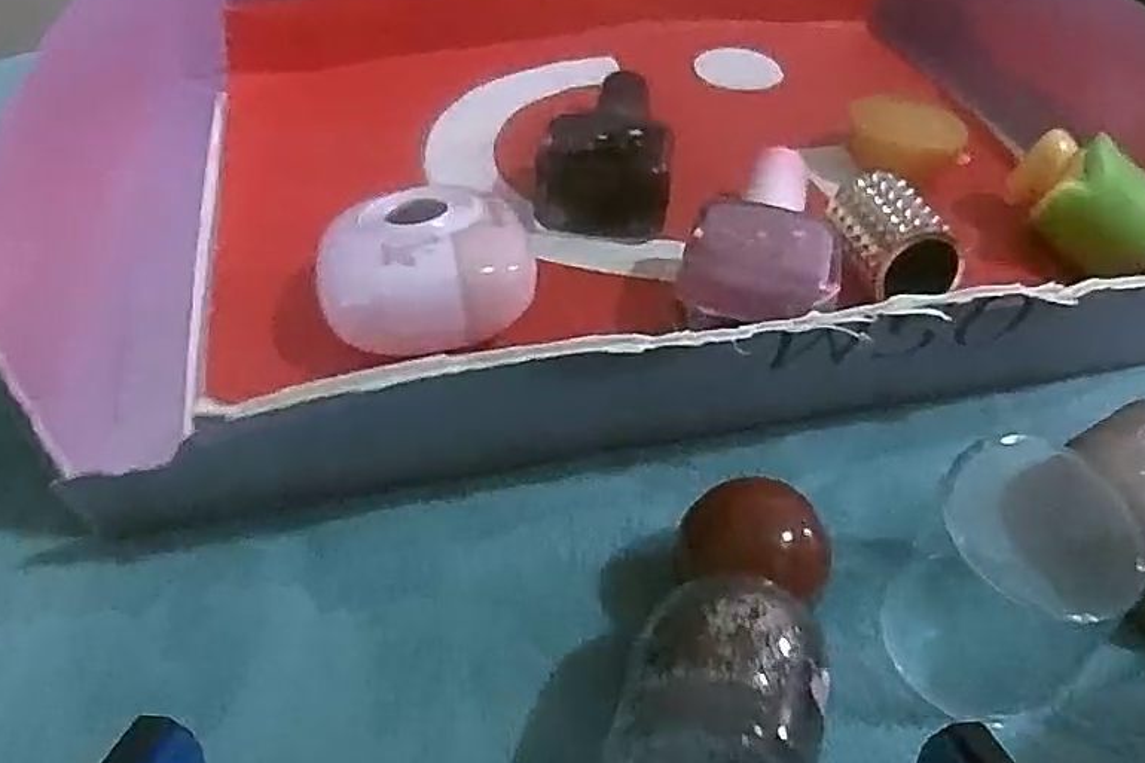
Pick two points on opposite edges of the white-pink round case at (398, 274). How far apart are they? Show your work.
True size ≈ 4.6 cm
Opposite edges: (315, 286), (536, 255)
Size in pixels = √((536 - 315)² + (286 - 255)²) = 223 px
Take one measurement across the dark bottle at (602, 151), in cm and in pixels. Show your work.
True size ≈ 3.4 cm
Opposite edges: (537, 150), (669, 154)
Size in pixels = √((669 - 537)² + (154 - 150)²) = 132 px
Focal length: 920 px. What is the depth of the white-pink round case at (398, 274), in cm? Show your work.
Distance = focal length · true size / size in pixels = 920 · 4.6 / 223 = 19.0 cm
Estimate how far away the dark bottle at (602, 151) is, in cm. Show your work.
Distance = focal length · true size / size in pixels = 920 · 3.4 / 132 = 23.7 cm
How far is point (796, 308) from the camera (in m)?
0.189
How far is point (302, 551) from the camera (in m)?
0.163
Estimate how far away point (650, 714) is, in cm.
12.1
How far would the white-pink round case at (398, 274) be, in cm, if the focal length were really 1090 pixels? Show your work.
Distance = focal length · true size / size in pixels = 1090 · 4.6 / 223 = 22.5 cm
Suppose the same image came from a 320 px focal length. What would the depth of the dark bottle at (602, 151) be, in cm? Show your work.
Distance = focal length · true size / size in pixels = 320 · 3.4 / 132 = 8.2 cm
